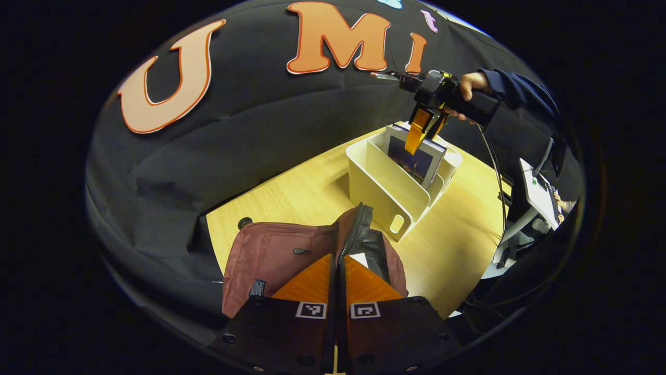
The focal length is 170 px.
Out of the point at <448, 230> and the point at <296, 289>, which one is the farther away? the point at <448, 230>
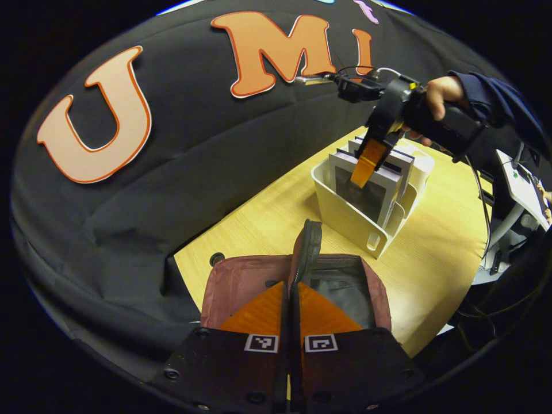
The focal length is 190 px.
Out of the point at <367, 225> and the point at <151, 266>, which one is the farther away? the point at <151, 266>
